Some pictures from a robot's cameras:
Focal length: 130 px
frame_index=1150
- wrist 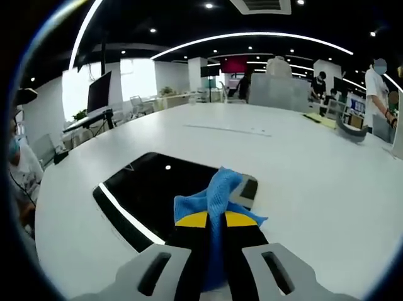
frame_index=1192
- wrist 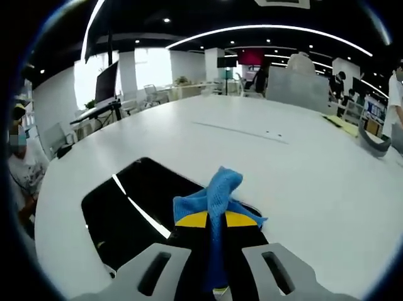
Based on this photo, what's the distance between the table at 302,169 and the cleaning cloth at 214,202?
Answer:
17 cm.
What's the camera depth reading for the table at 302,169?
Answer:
18 cm.
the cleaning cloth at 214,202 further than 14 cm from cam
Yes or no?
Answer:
No.
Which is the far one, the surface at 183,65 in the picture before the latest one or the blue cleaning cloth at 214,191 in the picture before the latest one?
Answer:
The surface at 183,65 in the picture before the latest one.
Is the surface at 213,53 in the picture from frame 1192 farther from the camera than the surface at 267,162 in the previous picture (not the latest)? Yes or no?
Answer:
Yes.
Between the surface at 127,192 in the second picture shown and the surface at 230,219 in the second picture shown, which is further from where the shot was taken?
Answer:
The surface at 127,192 in the second picture shown.
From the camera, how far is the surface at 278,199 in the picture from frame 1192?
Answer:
14 cm.
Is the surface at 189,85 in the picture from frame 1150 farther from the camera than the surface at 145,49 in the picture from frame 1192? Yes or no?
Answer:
Yes.
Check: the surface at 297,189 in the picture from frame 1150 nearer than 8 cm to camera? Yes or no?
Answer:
No.
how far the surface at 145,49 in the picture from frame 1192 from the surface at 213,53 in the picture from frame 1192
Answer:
307 cm.
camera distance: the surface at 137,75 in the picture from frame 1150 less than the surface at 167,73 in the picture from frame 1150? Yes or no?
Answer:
Yes.
